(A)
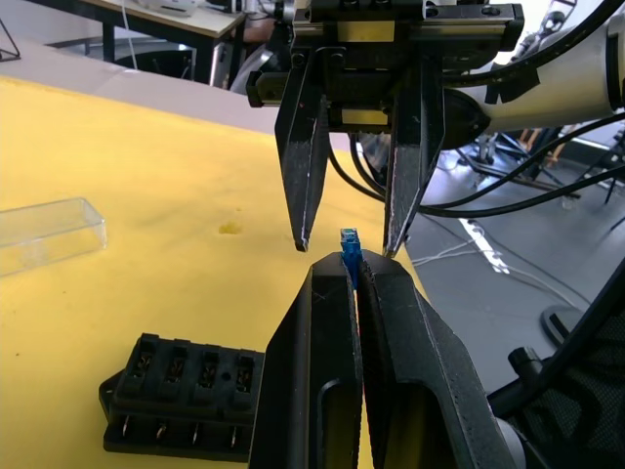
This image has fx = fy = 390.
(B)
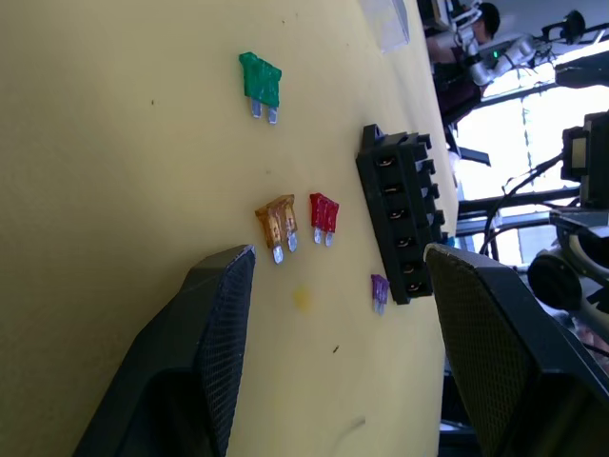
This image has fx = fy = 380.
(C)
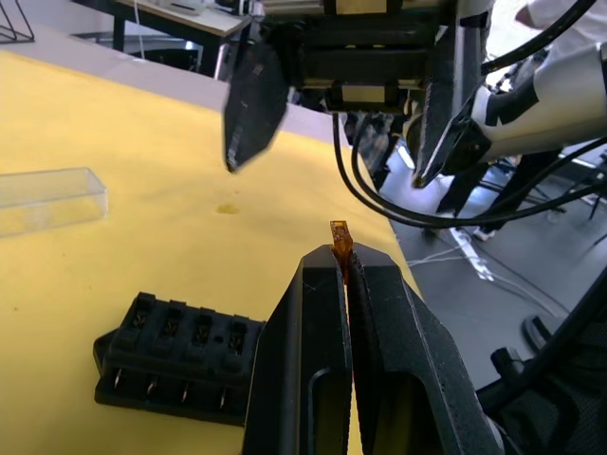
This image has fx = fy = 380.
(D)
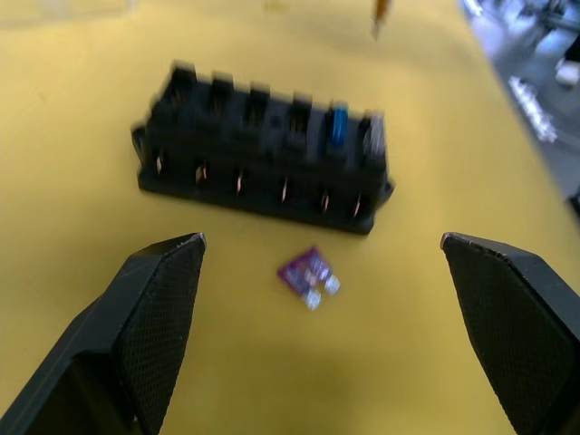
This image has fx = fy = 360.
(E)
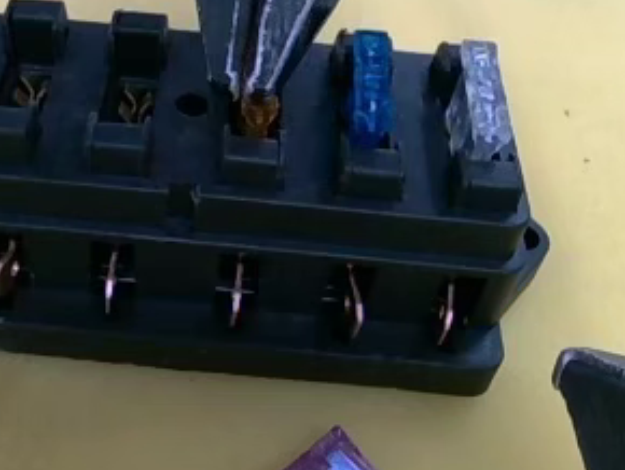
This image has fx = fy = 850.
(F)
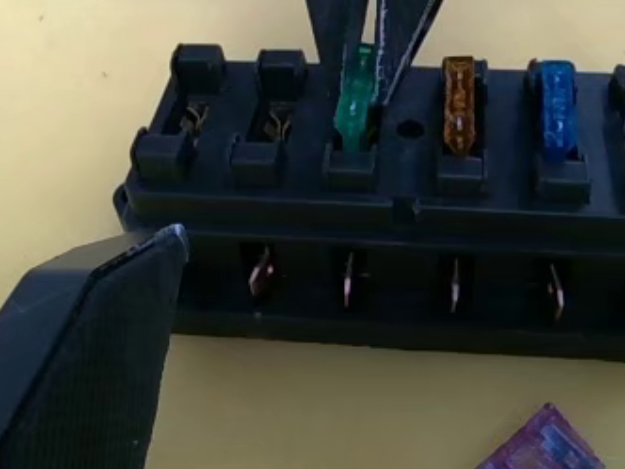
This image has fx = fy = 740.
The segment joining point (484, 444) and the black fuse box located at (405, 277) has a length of 1.1 in.
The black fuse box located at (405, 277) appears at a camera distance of 4.9 in.
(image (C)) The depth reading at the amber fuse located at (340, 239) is 3.8 in.
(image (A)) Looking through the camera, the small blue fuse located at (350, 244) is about 3.9 in away.
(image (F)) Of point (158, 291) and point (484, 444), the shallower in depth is point (158, 291).
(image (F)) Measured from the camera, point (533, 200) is 4.4 in away.
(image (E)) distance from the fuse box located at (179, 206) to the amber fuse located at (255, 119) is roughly 0.6 in
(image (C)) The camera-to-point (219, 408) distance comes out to 6.6 in.
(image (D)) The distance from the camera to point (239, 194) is 5.3 in.
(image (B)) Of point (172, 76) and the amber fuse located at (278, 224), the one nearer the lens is point (172, 76).
